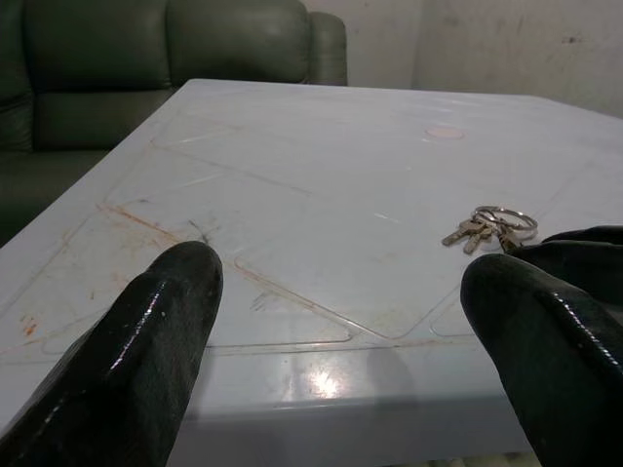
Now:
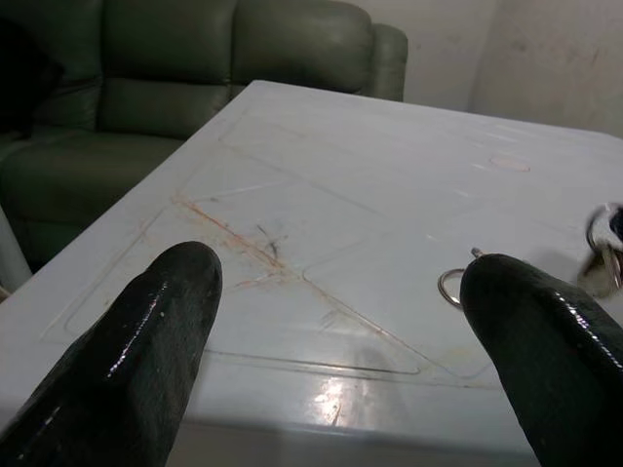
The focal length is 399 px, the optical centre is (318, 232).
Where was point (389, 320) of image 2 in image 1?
[322, 294]
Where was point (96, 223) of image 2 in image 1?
[13, 240]
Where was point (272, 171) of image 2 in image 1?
[206, 166]
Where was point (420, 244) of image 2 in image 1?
[355, 218]
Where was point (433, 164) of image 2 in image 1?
[370, 141]
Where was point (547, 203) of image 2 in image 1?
[480, 165]
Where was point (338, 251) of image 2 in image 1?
[272, 235]
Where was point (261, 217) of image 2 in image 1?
[193, 212]
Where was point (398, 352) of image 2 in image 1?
[330, 323]
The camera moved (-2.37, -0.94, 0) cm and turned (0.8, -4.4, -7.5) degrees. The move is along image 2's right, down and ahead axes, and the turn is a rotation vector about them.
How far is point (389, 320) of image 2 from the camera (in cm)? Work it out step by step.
Match in image 1: (322, 294)
Lens distortion: small
Without the rotation = (322, 294) rotated by (-0.8, 4.4, 7.5) degrees = (344, 302)
Disparity in x = 344 - 389 = -45 px
Pixels from centre = 344 - 318 = 26 px
Depth = (focal length * move right - pixels from centre * move ahead) / disparity = (399 * (-2.37) - 26 * 0) / (-45) = (-945.63 - 0) / (-45) = -945.63 / (-45) = 21.0 cm
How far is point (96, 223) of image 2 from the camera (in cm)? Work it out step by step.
Match in image 1: (13, 240)
Lens distortion: small
Without the rotation = (13, 240) rotated by (-0.8, 4.4, 7.5) degrees = (60, 209)
Disparity in x = 60 - 96 = -36 px
Pixels from centre = 60 - 318 = -258 px
Depth = (focal length * move right - pixels from centre * move ahead) / disparity = (399 * (-2.37) - (-258) * 0) / (-36) = (-945.63 - 0) / (-36) = -945.63 / (-36) = 26.3 cm
